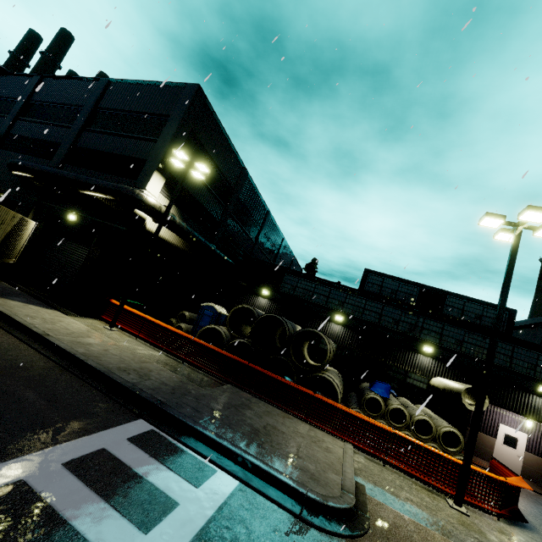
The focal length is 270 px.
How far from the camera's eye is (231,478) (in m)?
5.78

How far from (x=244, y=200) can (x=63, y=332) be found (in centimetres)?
1909

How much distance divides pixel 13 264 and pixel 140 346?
37.4 feet

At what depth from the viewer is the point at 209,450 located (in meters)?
6.38

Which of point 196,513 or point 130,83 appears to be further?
point 130,83

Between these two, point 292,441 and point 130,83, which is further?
point 130,83

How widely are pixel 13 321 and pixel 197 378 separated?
672 centimetres

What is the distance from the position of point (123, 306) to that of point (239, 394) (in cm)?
775

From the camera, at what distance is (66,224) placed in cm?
1711

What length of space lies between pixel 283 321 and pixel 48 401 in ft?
31.1

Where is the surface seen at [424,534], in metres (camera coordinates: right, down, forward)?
(3.68, 6.32, 6.49)

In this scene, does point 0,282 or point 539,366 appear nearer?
point 0,282

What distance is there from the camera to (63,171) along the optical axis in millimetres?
16031

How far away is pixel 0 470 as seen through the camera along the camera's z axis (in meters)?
3.89

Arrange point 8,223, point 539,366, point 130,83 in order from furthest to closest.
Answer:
point 130,83
point 539,366
point 8,223

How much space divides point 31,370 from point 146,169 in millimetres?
12287

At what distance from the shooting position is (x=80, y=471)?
4.43m

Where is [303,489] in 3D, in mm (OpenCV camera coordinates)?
(706, 4721, 5867)

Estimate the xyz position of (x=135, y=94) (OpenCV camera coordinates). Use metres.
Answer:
(-9.19, -12.01, 18.44)

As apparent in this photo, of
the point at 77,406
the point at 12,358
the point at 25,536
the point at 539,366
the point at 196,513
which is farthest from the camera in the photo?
the point at 539,366

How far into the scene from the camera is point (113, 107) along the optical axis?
1867 cm

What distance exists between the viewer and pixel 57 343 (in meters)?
8.66

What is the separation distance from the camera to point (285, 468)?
6.48 metres
